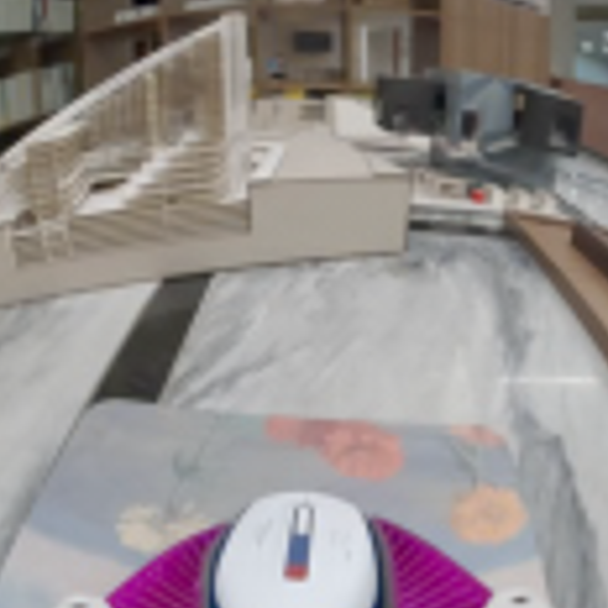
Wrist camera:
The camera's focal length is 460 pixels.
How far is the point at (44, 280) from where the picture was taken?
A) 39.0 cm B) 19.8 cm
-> A
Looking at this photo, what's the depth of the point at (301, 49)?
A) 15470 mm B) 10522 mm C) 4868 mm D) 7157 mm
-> C
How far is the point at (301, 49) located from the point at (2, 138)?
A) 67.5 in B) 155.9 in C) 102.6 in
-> B
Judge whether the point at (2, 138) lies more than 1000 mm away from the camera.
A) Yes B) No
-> A
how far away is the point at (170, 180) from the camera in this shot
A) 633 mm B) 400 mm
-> B
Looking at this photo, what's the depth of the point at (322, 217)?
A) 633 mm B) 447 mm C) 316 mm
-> B
